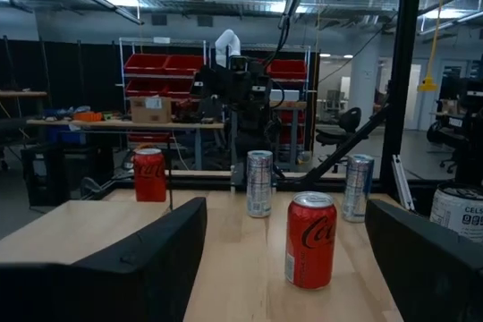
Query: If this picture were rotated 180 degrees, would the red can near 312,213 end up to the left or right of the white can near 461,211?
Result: right
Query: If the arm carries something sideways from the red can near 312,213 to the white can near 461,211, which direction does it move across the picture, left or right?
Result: right
